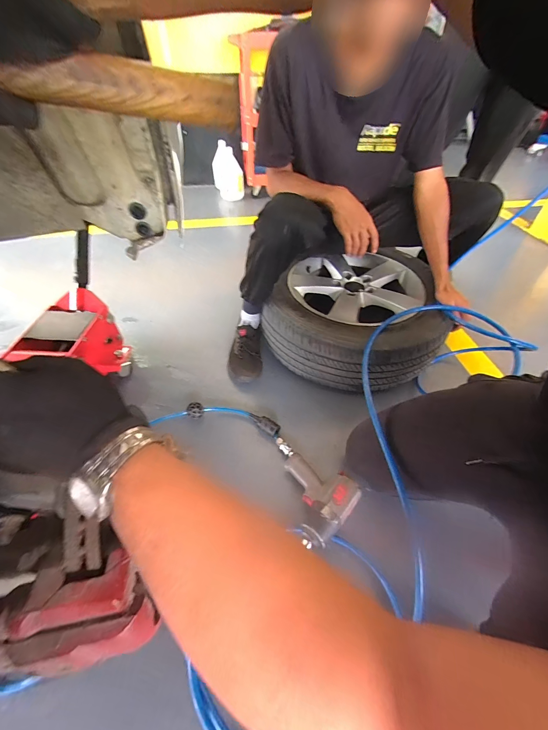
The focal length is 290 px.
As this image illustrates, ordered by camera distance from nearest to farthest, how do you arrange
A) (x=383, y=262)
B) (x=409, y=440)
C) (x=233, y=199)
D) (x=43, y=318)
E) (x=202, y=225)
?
(x=409, y=440) → (x=43, y=318) → (x=383, y=262) → (x=202, y=225) → (x=233, y=199)

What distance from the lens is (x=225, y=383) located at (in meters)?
0.99

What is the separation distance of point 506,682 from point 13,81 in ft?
1.39

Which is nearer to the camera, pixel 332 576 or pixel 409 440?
pixel 332 576

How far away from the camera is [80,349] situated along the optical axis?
81.2 centimetres

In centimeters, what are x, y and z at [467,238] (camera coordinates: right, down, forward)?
(55.2, -36.2, 84.3)

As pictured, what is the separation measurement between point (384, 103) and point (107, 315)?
3.018 ft

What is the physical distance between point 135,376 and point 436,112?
111.5 centimetres

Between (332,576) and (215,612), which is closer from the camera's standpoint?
(215,612)

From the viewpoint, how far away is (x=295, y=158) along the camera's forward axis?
814 millimetres

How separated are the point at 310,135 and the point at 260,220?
311mm

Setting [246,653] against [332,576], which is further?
[332,576]

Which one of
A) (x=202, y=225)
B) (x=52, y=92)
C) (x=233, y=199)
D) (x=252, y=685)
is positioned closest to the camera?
(x=252, y=685)

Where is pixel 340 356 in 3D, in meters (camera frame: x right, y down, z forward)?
(0.179, -0.023, 0.790)

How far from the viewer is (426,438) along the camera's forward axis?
1.757 ft

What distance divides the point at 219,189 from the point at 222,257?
68.2 centimetres

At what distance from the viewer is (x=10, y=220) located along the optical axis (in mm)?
414

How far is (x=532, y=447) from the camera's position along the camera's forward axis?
1.414 feet

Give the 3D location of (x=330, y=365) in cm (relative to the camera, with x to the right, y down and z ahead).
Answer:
(15.7, 0.2, 81.9)

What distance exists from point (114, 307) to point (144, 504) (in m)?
1.11

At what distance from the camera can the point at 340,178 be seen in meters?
0.89

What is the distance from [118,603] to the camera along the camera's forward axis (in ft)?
0.75

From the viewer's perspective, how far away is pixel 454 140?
1066 mm
